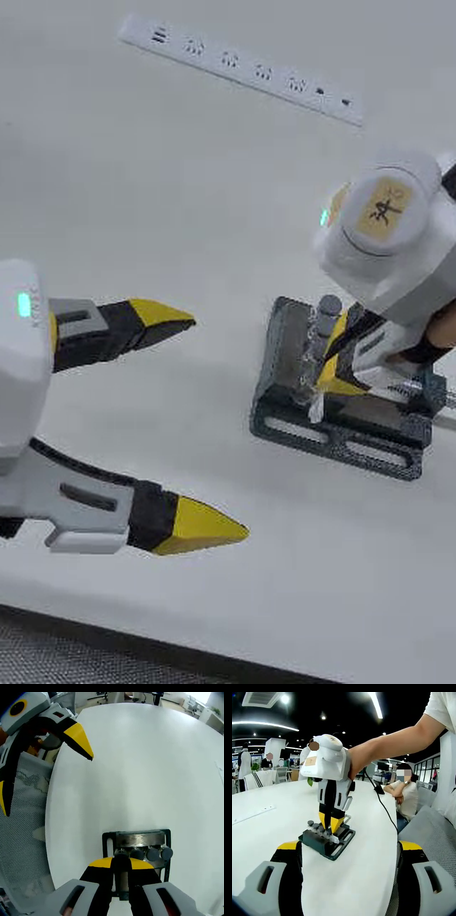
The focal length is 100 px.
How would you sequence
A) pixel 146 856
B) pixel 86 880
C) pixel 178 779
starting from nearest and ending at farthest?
pixel 86 880 → pixel 146 856 → pixel 178 779

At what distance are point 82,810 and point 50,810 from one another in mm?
93

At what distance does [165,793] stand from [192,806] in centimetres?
8.1

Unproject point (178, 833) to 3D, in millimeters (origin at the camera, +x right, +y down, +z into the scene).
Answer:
(144, 62, 171)

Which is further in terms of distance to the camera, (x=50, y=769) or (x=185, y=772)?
(x=50, y=769)

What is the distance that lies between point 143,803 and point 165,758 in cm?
14.6

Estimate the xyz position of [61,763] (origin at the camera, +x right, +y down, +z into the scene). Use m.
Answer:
(-0.153, -0.122, 0.250)

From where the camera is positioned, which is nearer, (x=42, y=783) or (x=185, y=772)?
(x=185, y=772)

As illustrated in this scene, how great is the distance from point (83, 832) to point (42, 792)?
0.19 metres

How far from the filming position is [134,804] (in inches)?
7.76

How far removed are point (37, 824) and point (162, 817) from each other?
32.6 cm

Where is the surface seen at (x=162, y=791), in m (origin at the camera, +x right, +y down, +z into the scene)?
(0.111, -0.029, 0.197)

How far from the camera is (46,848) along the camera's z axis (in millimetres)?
198

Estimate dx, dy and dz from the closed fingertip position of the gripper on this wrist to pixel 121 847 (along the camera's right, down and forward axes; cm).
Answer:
(0.1, -0.6, 1.8)

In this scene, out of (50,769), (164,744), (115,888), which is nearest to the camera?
(115,888)

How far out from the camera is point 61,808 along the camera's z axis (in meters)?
0.21

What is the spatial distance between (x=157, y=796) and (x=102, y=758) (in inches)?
6.39

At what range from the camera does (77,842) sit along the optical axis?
0.19 m

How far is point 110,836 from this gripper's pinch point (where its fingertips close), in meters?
0.06

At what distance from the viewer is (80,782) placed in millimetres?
224

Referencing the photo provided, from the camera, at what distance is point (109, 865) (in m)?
0.08

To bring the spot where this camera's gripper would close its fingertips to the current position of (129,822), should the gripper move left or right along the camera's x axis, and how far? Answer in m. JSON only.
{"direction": "right", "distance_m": 0.022}

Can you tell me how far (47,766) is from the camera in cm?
24.3

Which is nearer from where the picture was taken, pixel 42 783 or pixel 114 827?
pixel 114 827

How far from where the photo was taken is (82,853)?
0.18 m

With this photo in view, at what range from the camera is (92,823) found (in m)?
0.20

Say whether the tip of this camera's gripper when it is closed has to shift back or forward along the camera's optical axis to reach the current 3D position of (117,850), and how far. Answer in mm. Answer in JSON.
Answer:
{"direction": "forward", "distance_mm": 19}
